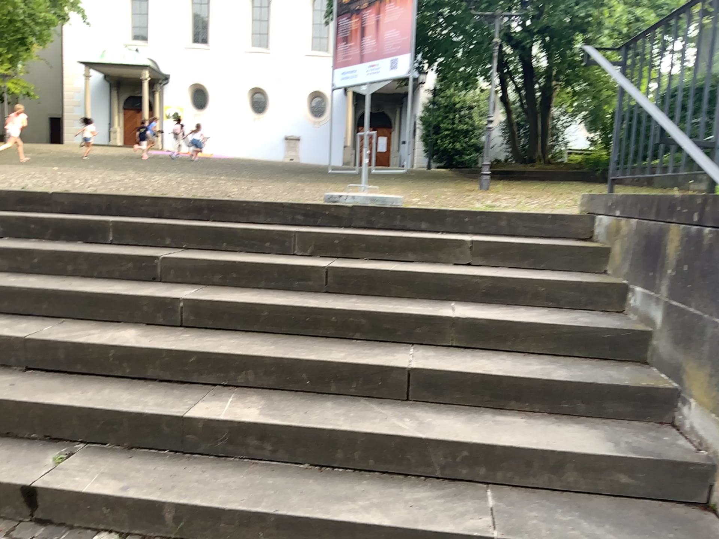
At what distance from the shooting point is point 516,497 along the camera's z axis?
197 cm

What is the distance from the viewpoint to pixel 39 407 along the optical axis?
7.75 feet

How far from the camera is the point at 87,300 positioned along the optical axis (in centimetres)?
290

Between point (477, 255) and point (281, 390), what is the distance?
143cm

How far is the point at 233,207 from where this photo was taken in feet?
12.6

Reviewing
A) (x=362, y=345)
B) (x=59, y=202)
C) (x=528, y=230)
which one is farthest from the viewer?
(x=59, y=202)

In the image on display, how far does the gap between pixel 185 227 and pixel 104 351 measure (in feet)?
3.85

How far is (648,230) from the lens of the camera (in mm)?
2795

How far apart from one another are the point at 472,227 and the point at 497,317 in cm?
83

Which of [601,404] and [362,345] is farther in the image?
[362,345]

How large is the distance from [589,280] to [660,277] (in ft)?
1.43

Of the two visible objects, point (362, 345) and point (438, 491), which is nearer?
point (438, 491)

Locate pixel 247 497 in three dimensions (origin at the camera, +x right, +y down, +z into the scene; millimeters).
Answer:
(-344, 734, 1936)

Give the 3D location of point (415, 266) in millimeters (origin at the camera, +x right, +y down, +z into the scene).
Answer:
(336, -17, 3250)

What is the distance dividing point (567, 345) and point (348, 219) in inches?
62.2

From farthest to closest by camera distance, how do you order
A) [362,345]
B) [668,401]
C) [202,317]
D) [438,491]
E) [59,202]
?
[59,202] → [202,317] → [362,345] → [668,401] → [438,491]

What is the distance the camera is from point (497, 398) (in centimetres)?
232

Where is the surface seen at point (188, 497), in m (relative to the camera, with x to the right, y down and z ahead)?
(-0.54, 0.74, 1.94)

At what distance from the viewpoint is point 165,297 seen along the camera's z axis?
2908 mm

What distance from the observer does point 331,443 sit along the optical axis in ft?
7.12

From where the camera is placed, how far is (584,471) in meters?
2.05

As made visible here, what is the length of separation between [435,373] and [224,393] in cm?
85

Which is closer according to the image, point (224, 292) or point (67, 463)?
point (67, 463)
